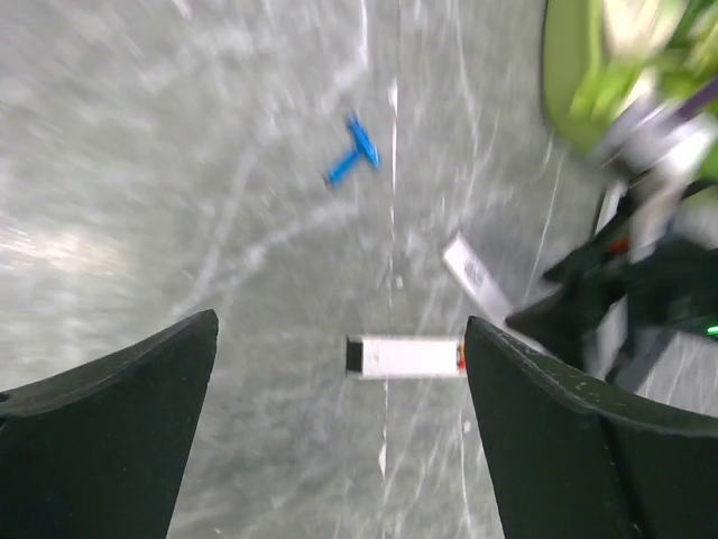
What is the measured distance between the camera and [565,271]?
0.356 metres

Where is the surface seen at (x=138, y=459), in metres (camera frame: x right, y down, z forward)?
(-0.049, 0.042, 0.097)

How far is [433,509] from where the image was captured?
1.174ft

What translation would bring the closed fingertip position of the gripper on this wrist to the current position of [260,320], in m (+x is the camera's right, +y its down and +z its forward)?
(-0.061, 0.016, 0.157)

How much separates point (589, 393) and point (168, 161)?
28.2 centimetres

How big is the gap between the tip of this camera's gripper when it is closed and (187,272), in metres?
0.174

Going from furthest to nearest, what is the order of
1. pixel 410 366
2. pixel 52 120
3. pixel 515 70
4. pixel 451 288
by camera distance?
pixel 515 70
pixel 451 288
pixel 410 366
pixel 52 120

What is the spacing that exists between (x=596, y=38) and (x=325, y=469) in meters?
0.442

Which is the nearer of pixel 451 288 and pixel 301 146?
pixel 301 146

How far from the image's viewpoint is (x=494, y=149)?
0.436 m

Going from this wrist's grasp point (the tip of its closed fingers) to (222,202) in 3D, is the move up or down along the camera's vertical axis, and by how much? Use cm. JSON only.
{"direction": "up", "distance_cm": 6.6}

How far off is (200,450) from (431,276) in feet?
0.731

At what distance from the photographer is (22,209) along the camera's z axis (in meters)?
0.247

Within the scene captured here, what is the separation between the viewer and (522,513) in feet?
0.318

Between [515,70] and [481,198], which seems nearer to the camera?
[481,198]

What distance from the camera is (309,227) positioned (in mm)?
331

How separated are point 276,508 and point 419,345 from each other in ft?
0.499

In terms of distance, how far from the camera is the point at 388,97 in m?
0.380

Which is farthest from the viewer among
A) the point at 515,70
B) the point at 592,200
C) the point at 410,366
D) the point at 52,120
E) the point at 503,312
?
the point at 592,200

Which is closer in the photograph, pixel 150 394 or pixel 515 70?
pixel 150 394

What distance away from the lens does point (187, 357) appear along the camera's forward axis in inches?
4.89

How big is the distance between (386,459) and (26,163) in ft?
1.026

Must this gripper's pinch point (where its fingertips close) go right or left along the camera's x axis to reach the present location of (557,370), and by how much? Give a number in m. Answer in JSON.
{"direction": "right", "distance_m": 0.050}

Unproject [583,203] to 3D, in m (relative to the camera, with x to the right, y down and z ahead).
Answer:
(0.258, -0.078, 0.497)

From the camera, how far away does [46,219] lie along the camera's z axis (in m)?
0.252

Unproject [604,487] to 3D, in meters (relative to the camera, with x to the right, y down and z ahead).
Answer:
(0.037, 0.032, 0.065)

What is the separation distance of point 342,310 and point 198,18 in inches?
9.20
